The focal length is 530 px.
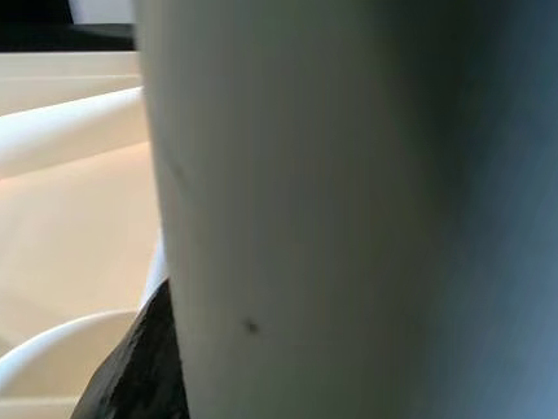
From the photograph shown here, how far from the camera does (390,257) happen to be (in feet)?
0.158

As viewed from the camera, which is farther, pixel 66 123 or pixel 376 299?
pixel 66 123

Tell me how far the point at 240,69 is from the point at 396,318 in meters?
0.028

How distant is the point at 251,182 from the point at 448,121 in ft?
0.061

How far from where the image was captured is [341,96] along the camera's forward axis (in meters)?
0.044

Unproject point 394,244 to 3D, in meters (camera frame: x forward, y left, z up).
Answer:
(0.047, -0.010, -0.003)

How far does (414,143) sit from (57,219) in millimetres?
207

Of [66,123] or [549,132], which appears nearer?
[549,132]

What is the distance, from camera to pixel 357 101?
44 millimetres

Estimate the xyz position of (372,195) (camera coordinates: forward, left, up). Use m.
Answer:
(0.046, -0.008, 0.001)

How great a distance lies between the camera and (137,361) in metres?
0.060

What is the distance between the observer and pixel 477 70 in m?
0.041

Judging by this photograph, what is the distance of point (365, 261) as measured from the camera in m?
0.049

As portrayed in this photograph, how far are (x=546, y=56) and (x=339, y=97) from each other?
0.017m

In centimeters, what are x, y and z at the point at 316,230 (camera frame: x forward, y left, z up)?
(4.9, -0.4, -0.2)

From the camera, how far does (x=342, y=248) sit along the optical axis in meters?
0.049

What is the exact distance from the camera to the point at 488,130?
1.68 inches

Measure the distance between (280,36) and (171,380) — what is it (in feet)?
0.131

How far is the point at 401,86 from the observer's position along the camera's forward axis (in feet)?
0.140

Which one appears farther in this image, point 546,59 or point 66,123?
point 66,123

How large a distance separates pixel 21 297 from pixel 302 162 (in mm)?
158
